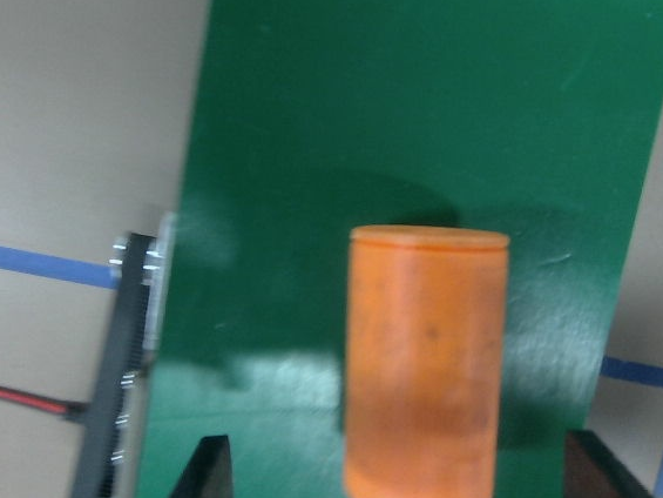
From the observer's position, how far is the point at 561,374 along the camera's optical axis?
7.40 inches

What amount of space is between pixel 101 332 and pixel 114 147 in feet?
0.29

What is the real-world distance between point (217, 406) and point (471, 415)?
8.8 centimetres

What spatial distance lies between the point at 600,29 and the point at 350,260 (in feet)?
0.37

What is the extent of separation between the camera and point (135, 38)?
0.25 meters

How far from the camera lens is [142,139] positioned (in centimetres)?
25.4

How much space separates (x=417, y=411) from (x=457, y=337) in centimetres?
2.5

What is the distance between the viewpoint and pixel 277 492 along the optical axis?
0.20 metres

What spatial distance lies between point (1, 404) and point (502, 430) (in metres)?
0.23

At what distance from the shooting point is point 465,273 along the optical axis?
0.16 m

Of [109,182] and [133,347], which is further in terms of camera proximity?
[109,182]

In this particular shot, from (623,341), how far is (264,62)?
8.41 inches

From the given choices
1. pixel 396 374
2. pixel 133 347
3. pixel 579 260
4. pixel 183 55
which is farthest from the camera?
pixel 183 55

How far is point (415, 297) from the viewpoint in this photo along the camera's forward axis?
15.8cm

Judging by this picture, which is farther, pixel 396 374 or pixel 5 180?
pixel 5 180

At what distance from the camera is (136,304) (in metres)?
0.21

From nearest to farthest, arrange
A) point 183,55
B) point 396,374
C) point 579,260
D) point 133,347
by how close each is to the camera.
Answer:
point 396,374, point 579,260, point 133,347, point 183,55

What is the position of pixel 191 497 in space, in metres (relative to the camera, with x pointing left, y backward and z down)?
(0.029, -0.116, 0.052)

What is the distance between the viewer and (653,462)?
10.60 inches

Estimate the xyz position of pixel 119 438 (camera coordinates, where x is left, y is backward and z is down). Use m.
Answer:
(0.080, -0.208, 0.072)

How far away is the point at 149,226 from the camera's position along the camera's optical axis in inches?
10.17

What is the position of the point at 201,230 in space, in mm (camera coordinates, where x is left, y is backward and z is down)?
(44, -186, -6)

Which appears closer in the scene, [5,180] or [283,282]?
[283,282]
